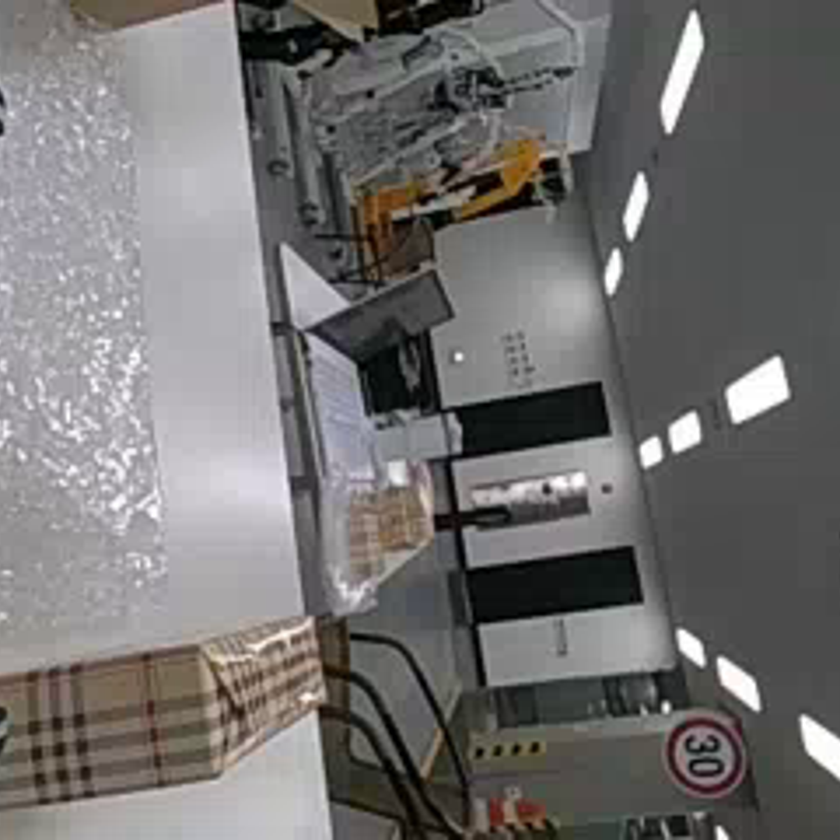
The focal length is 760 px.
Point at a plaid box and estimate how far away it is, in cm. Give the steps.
Position in the image: (145, 722)
Opposite edges: (110, 659), (135, 790)
Span in the image = √((135 − 110)² + (790 − 659)²) = 133 px
Real span ≈ 3.1 cm
Depth = focal length × real span ÷ span in the image = 760 × 3.1 ÷ 133 = 17.7 cm
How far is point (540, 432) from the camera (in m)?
10.479
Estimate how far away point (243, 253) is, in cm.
63.8
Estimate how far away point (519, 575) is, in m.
10.595
